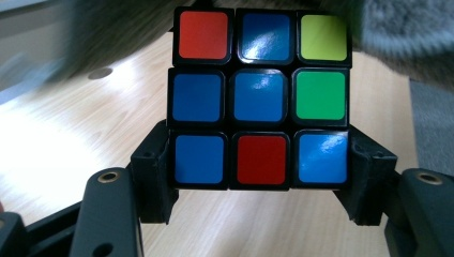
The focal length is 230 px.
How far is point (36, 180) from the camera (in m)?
0.250
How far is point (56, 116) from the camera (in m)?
0.352
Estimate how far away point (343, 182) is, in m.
0.076
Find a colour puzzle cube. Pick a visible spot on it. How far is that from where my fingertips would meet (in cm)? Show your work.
Where the fingertips would meet: pixel (246, 143), depth ≈ 11.4 cm
Colour puzzle cube: pixel (257, 100), depth ≈ 7.9 cm
Forward = object depth - fingertip depth = 7.9 - 11.4 = -3.5 cm
Right of the fingertips ≈ 0.1 cm
Down from the fingertips ≈ -1.7 cm
Total distance = sqrt(forward^2 + right^2 + down^2) = sqrt((-3.5)^2 + 0.1^2 + (-1.7)^2) = 3.9 cm
